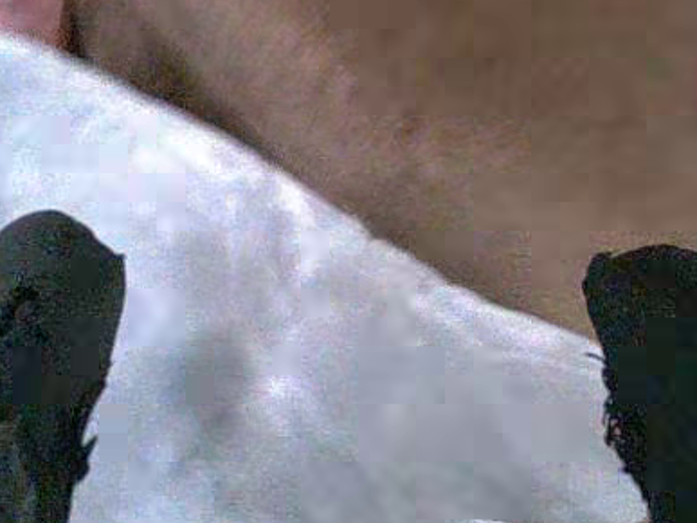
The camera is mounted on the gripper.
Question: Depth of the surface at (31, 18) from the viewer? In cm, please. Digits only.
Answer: 30.9

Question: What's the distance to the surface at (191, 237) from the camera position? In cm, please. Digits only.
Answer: 20.1

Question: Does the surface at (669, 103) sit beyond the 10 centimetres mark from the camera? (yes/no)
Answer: Yes.

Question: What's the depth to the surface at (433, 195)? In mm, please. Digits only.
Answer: 245

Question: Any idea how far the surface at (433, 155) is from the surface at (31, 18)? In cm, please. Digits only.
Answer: 19.5

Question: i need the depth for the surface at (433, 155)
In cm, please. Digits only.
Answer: 24.6

